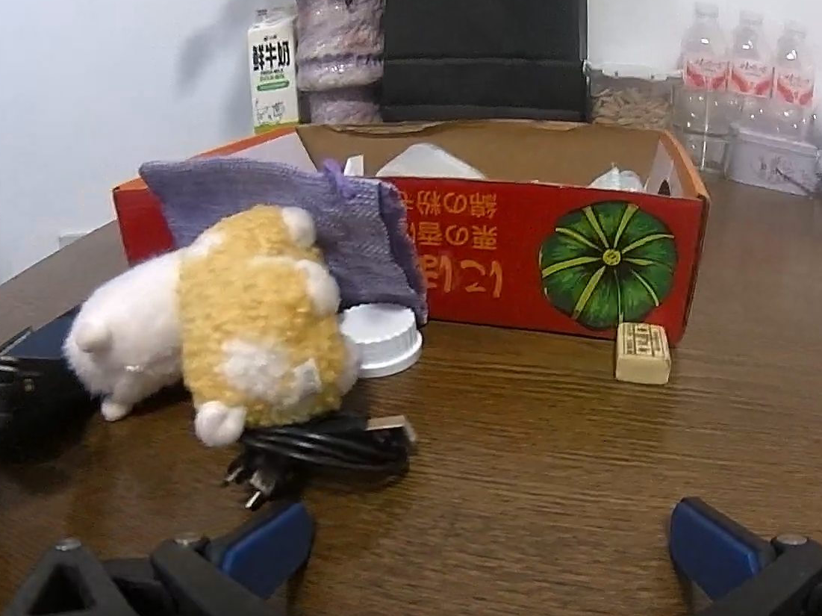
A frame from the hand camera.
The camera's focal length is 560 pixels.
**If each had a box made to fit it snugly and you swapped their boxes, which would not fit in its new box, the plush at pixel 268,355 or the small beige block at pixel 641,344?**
the plush

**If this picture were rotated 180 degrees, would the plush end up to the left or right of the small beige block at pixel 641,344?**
right

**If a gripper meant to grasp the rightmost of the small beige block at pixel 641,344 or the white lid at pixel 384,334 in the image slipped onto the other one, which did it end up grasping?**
the white lid

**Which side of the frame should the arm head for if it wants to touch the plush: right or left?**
left

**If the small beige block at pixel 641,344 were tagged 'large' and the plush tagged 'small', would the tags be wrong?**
yes

